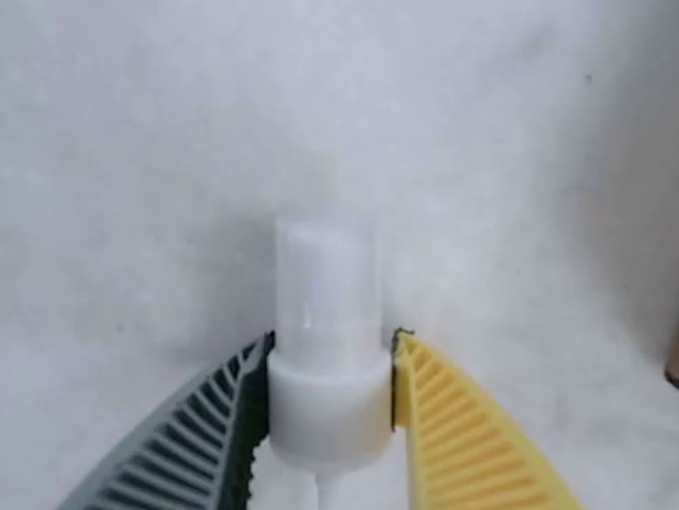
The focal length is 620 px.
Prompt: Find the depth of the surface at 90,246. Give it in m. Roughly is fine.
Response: approximately 0.12 m

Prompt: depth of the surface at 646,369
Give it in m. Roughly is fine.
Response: approximately 0.14 m

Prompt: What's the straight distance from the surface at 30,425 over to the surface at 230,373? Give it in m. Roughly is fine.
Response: approximately 0.05 m

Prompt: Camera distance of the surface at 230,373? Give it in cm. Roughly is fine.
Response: approximately 11 cm

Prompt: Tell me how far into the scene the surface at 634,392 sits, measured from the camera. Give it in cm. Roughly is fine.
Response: approximately 14 cm

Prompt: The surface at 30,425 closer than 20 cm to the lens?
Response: yes

